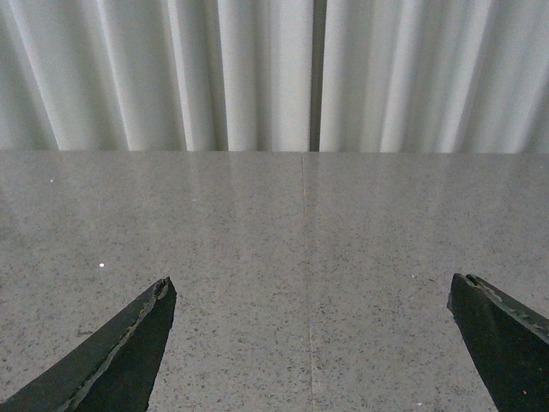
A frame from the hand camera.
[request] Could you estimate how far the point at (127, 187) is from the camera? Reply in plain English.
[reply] Maybe 51.8 centimeters.
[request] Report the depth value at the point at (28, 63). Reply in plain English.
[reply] Close to 61.1 centimeters.
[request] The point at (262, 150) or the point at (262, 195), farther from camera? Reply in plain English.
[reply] the point at (262, 150)
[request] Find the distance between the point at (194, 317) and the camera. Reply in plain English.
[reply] Estimated at 29.8 centimeters.
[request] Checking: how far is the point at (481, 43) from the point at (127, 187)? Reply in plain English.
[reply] They're about 61.7 centimeters apart.
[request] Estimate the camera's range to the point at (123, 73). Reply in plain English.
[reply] The depth is 59.8 centimeters.
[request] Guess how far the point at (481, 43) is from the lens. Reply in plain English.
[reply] About 55.9 centimeters from the camera.
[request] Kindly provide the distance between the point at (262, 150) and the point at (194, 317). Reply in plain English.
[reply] Looks like 46.2 centimeters.
